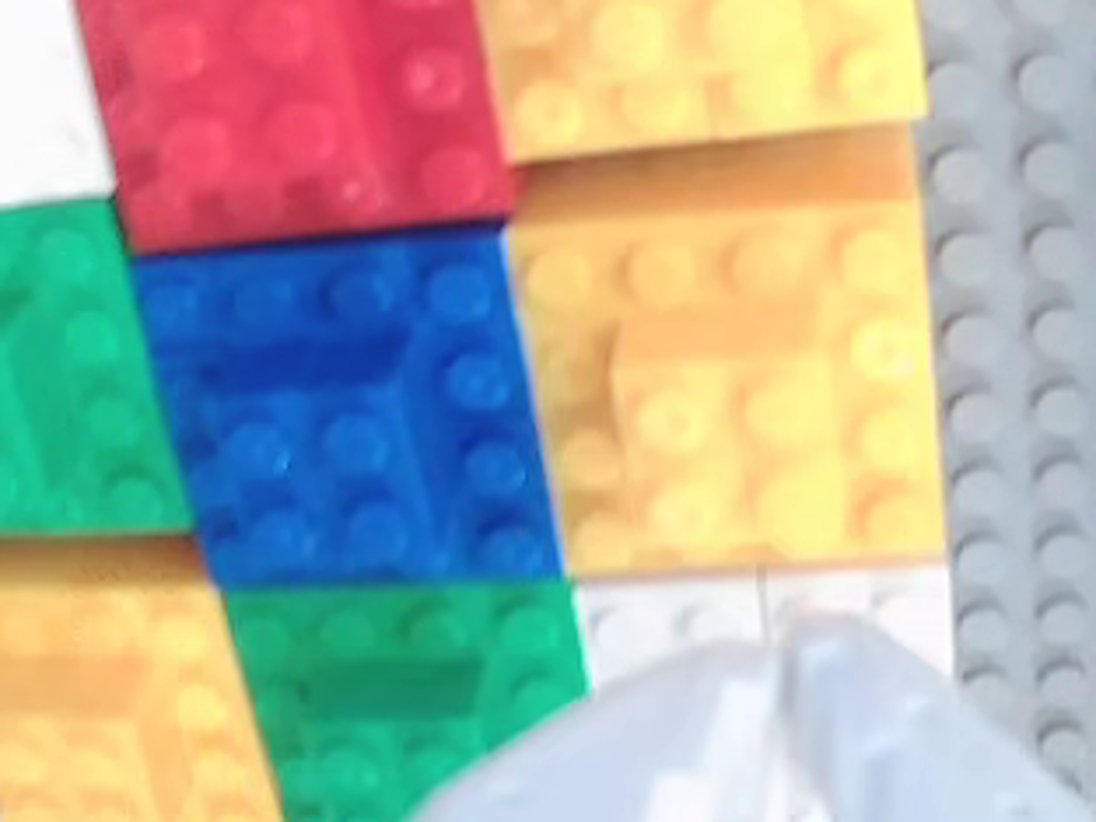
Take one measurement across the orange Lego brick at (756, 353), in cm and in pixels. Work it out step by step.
True size ~ 3.1 cm
Opposite edges: (535, 370), (930, 340)
Size in pixels = sqrt((930 - 535)**2 + (370 - 340)**2) = 396 px
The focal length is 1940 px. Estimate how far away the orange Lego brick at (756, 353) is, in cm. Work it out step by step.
Distance from the camera = focal length * true size / size in pixels = 1940 * 3.1 / 396 = 15.2 cm
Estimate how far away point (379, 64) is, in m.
0.141
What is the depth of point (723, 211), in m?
0.147
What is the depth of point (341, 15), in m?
0.132
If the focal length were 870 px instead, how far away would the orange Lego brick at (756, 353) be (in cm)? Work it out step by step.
Distance from the camera = focal length * true size / size in pixels = 870 * 3.1 / 396 = 6.8 cm
